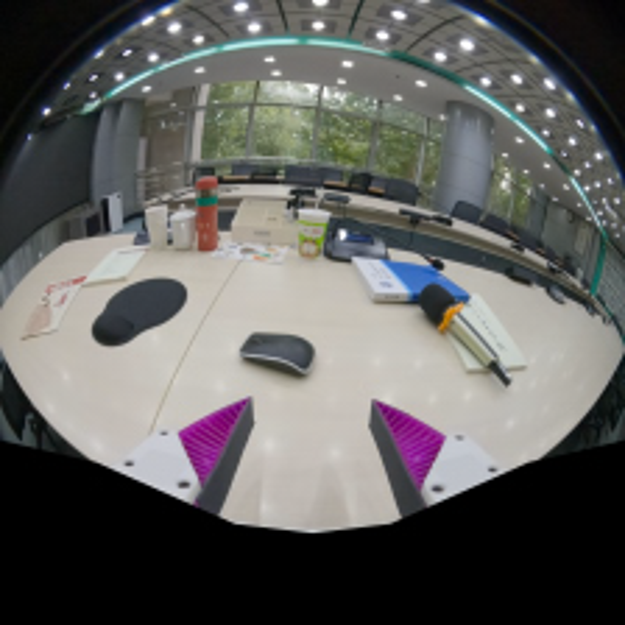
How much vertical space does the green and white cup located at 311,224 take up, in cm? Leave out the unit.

13.2

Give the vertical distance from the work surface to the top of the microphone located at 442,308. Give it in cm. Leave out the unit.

6.6

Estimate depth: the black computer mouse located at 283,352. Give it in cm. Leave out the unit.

33.3

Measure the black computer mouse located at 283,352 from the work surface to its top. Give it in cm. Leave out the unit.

2.7

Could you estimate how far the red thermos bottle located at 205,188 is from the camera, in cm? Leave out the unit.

57.0

